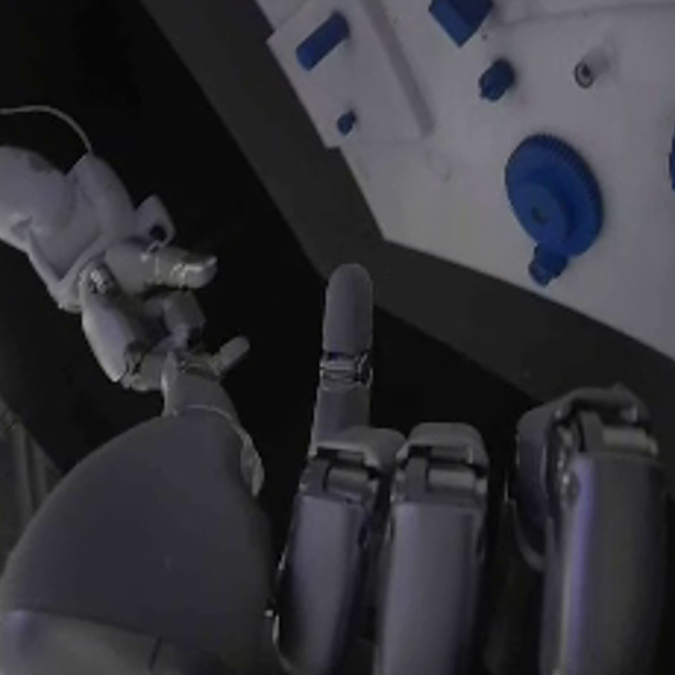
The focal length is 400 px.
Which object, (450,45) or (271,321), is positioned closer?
(450,45)

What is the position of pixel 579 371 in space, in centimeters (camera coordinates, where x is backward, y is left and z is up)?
(-31.2, -20.6, -1.8)

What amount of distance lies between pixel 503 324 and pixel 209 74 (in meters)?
0.517

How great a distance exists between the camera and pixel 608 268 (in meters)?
0.216

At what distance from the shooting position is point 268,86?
0.455 m

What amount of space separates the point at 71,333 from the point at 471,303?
991mm

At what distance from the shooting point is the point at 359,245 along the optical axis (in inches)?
22.22

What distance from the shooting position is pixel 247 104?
1.774 ft

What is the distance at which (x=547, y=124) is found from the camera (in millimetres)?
195

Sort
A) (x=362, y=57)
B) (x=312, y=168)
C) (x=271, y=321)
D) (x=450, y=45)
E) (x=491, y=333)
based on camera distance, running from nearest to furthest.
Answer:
(x=450, y=45), (x=362, y=57), (x=491, y=333), (x=312, y=168), (x=271, y=321)

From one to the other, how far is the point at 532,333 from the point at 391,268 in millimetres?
218

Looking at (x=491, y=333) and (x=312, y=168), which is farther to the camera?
(x=312, y=168)

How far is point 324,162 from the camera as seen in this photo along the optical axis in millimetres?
484

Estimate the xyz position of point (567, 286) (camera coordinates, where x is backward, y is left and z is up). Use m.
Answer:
(-0.260, -0.161, 0.031)

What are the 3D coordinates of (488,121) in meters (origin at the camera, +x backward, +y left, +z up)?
(-0.231, -0.096, 0.106)

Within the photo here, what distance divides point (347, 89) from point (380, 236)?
0.204 meters

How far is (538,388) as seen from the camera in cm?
38.8

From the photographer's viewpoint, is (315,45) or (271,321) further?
(271,321)

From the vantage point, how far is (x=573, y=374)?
1.059ft

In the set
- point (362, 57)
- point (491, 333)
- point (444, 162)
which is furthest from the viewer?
point (491, 333)

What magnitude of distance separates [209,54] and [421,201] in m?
0.373

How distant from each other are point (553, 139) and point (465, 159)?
8.4 cm

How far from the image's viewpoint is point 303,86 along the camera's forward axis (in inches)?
13.79
